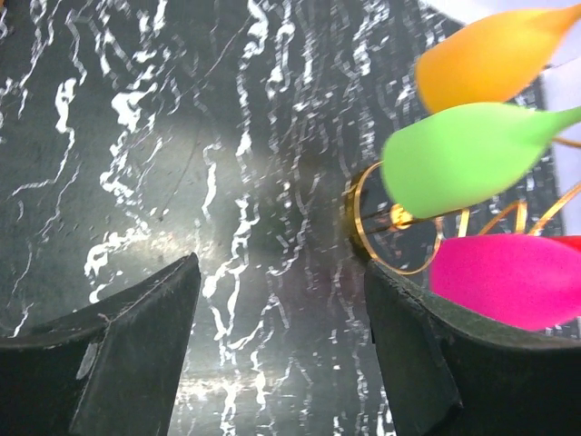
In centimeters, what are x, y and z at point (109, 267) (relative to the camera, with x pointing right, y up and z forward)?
(-15.5, -4.2, 31.5)

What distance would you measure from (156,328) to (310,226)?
13.11 inches

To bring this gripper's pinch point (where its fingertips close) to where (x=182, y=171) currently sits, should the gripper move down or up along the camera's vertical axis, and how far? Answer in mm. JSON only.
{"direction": "up", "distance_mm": 69}

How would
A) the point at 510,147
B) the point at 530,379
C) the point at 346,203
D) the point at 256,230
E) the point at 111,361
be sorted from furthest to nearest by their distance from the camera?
the point at 346,203, the point at 256,230, the point at 510,147, the point at 111,361, the point at 530,379

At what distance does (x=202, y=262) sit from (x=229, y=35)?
0.882ft

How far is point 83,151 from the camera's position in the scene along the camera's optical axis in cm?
32.2

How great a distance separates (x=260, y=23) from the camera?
0.447 meters

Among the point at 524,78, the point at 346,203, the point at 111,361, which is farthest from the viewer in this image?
the point at 346,203

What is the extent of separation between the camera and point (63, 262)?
299 millimetres

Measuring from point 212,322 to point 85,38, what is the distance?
302 mm

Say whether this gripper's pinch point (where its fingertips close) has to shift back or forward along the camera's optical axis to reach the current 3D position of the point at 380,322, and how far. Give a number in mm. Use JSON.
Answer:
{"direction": "back", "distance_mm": 29}

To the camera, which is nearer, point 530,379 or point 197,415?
point 530,379

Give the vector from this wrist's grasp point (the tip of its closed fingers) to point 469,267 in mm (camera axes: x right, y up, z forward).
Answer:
(148, -18, 130)

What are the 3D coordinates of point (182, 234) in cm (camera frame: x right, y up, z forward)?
(-10.1, -1.4, 35.1)

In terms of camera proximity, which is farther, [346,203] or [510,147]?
[346,203]

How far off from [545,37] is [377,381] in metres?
0.385

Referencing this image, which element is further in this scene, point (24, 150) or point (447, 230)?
point (447, 230)

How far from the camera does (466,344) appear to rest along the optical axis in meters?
0.064

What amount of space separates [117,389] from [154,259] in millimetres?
270

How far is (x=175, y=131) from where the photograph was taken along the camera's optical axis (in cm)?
36.7

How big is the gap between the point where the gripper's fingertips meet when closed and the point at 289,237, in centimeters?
26.0

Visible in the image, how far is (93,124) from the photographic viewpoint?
32.9 centimetres

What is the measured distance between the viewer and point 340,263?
437mm

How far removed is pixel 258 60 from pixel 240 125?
0.094 metres

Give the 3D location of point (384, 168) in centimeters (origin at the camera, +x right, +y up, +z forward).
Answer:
(8.4, 4.4, 29.9)

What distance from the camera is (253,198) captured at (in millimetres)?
396

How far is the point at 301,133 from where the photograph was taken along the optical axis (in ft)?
1.461
